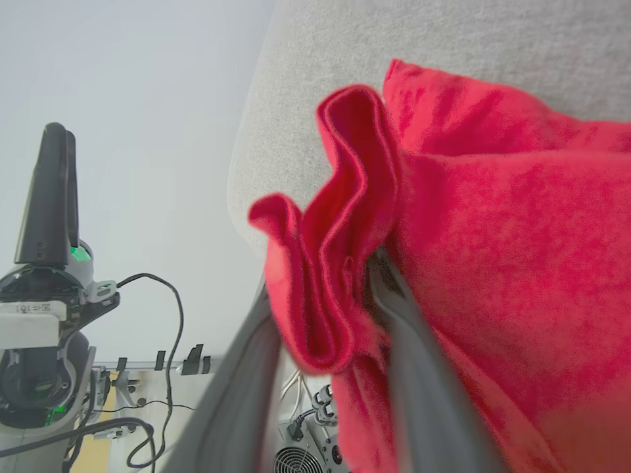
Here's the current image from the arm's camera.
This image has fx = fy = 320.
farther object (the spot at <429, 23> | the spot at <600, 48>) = The spot at <429, 23>.
